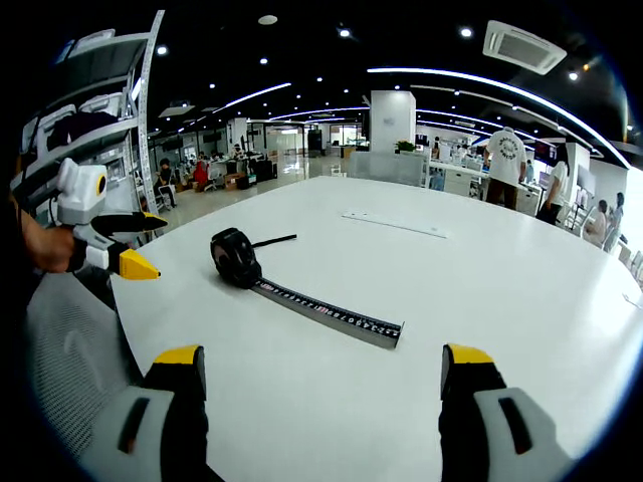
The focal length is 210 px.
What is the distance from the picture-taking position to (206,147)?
5.14m

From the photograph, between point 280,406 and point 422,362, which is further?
point 422,362

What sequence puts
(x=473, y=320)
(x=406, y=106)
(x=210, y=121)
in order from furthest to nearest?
(x=210, y=121), (x=406, y=106), (x=473, y=320)

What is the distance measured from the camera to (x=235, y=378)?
0.18m

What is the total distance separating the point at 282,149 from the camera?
5.39 m

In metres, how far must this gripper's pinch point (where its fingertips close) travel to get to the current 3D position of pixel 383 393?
0.11

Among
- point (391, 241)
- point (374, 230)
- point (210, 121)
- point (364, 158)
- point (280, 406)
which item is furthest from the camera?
point (210, 121)

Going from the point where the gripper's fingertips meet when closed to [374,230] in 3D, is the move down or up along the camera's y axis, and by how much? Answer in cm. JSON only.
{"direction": "up", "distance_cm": 10.6}

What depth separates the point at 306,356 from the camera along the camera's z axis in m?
0.21

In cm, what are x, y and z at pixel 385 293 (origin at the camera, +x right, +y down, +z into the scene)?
(9.0, 6.7, 30.4)

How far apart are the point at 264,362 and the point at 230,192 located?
15.516ft

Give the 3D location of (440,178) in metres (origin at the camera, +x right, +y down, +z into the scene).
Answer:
(1.959, -1.199, 3.088)

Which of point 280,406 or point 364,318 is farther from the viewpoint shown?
point 364,318

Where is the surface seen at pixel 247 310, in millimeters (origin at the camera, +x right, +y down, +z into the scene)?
(-109, 87, 275)

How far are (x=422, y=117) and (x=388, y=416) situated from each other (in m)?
7.06

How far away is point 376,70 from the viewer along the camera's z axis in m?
3.26

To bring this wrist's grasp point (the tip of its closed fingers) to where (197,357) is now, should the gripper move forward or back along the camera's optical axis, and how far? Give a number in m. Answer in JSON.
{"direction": "back", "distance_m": 0.042}

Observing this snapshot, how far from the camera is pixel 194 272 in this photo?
1.167 feet

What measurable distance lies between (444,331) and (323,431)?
19.0 centimetres

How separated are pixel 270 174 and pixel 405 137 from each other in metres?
3.51

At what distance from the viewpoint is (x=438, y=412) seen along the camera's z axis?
0.450 ft

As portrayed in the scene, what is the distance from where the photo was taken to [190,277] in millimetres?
341

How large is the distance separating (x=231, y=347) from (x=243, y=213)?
51.5 cm

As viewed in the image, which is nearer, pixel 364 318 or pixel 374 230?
pixel 364 318

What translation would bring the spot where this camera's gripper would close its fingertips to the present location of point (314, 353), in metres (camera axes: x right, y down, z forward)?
(-0.016, 0.056, 0.091)

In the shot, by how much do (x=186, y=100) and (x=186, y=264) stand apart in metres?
5.49

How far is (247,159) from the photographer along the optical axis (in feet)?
15.38
